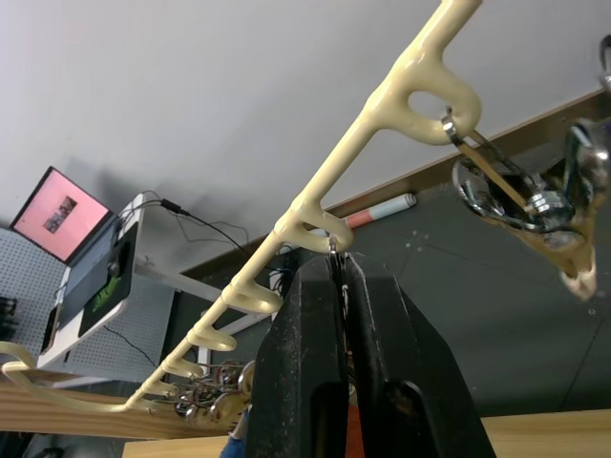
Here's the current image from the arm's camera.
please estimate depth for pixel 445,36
Pixel 445,36 appears at a camera distance of 7.1 cm.
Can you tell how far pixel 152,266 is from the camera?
The distance between the lens and pixel 152,266 is 108.6 cm.
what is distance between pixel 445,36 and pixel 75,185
The distance separating pixel 445,36 and pixel 75,185 is roughly 126.3 cm.
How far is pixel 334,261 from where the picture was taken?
From the viewpoint of this photo, pixel 334,261 is 9.4 cm away.
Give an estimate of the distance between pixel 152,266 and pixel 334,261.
The 3D distance between pixel 152,266 and pixel 334,261 comes to 109.7 cm.
